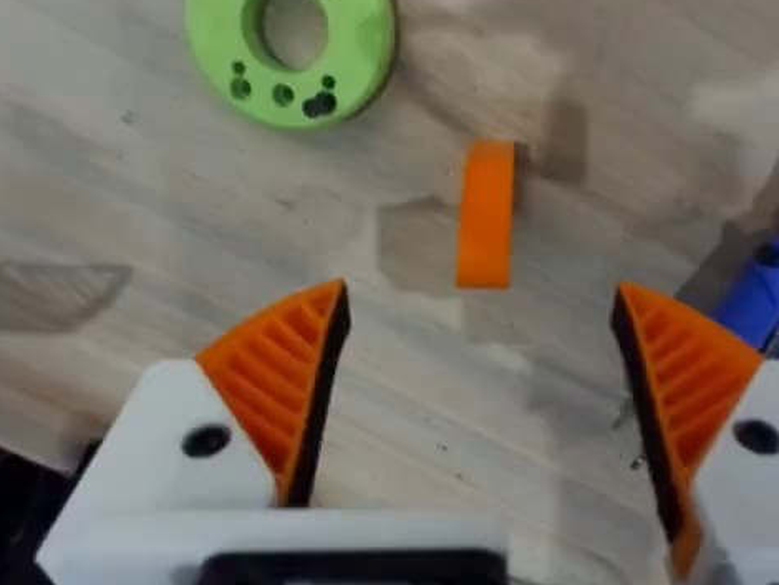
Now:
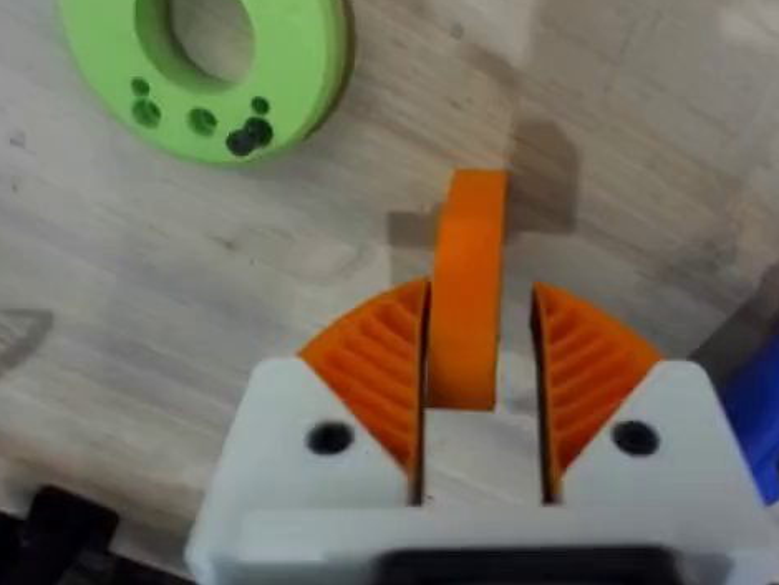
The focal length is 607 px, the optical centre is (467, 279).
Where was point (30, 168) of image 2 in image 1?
[134, 140]
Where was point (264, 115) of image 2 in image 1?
[331, 89]
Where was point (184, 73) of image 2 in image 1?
[271, 60]
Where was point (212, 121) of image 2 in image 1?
[290, 95]
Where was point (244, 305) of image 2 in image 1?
[295, 260]
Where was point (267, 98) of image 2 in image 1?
[334, 76]
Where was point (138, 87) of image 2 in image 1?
[236, 67]
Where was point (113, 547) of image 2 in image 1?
hidden
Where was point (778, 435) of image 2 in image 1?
hidden
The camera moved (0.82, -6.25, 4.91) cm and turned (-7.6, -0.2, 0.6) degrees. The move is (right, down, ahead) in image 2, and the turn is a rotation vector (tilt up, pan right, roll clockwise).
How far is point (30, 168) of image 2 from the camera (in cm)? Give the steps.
Match in image 1: (134, 140)
Lens distortion: small
With the camera's turn undone = (134, 140) rotated by (7.6, 0.2, -0.6) degrees = (122, 56)
Shift in y = 56 - 168 = -112 px
Pixels from centre = 56 - 279 = -223 px
Depth = (focal length × move down - pixels from centre × move ahead) / shift = (607 × (-6.25) - (-223) × 4.91) / (-112) = (-3793.75 - (-1094.93)) / (-112) = -2698.82 / (-112) = 24.1 cm
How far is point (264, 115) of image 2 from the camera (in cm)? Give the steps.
Match in image 1: (331, 89)
Lens distortion: small
With the camera's turn undone = (331, 89) rotated by (7.6, 0.2, -0.6) degrees = (324, -2)
Shift in y = -2 - 115 = -117 px
Pixels from centre = -2 - 279 = -281 px
Depth = (focal length × move down - pixels from centre × move ahead) / shift = (607 × (-6.25) - (-281) × 4.91) / (-117) = (-3793.75 - (-1379.71)) / (-117) = -2414.04 / (-117) = 20.6 cm
